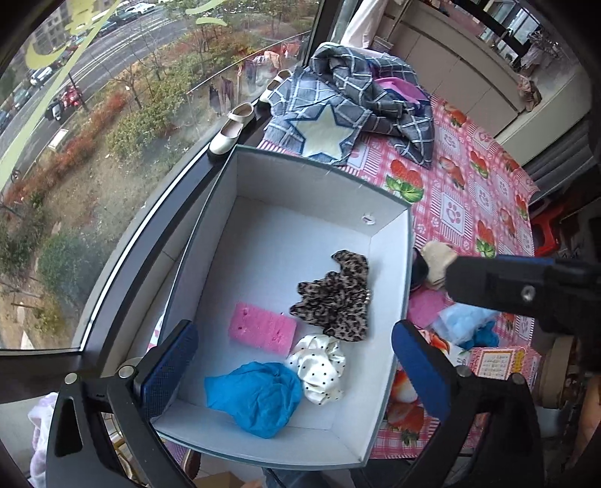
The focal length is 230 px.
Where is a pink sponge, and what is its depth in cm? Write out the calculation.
Pixel: (263, 329)
Endpoints: (231, 319), (293, 339)
Span in the image = √((293 - 231)² + (339 - 319)²) = 65 px
Actual span ≈ 7.2 cm
Distance = focal length · actual span / span in the image = 230 · 7.2 / 65 = 25.5 cm
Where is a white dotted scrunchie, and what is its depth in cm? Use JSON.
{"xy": [319, 366], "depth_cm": 20.9}
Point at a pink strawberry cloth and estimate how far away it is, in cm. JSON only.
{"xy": [462, 188], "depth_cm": 40.9}
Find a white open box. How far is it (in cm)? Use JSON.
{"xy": [319, 180], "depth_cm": 24.4}
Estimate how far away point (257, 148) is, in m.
0.214
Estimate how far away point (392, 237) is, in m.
0.257
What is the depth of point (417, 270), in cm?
27.1
